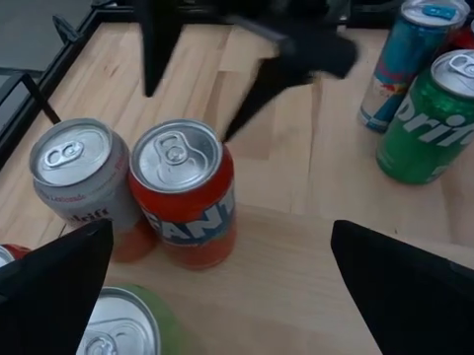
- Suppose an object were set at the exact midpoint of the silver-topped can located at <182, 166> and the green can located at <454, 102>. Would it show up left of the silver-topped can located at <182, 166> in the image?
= no
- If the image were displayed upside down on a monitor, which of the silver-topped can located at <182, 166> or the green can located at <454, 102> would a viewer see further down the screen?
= the green can
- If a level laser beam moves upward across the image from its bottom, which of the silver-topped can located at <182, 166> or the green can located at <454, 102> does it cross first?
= the silver-topped can
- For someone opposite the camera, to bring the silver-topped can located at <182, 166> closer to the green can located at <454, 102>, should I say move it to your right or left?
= left
